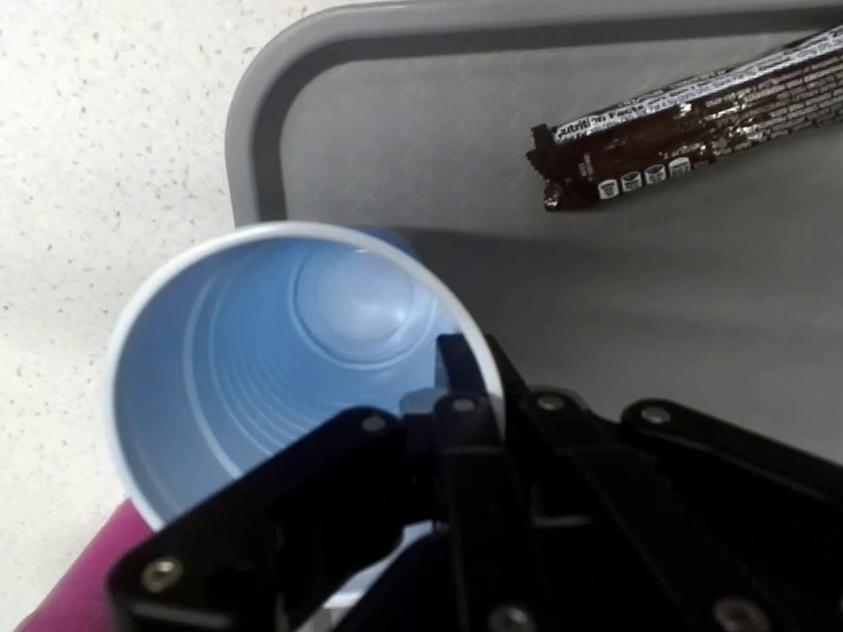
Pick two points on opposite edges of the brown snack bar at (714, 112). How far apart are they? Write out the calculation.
True size ≈ 3.1 cm
Edges: (702, 76), (728, 154)
Apparent size = √((728 − 702)² + (154 − 76)²) = 82 px
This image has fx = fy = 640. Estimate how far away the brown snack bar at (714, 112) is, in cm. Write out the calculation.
Depth = focal length × true size / apparent size = 640 × 3.1 / 82 = 24.2 cm
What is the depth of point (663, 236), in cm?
27.9
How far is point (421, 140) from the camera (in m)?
0.271
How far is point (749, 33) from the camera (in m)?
0.243
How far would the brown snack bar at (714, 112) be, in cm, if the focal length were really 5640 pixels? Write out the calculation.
Depth = focal length × true size / apparent size = 5640 × 3.1 / 82 = 213.2 cm
